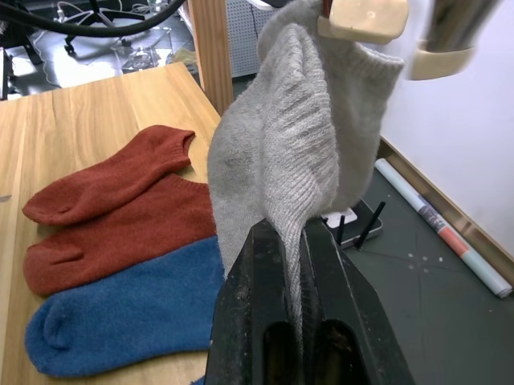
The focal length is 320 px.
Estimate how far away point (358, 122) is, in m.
0.13
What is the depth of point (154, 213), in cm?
30.6
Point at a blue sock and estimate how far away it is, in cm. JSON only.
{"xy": [148, 310], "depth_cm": 23.9}
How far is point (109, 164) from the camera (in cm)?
35.7
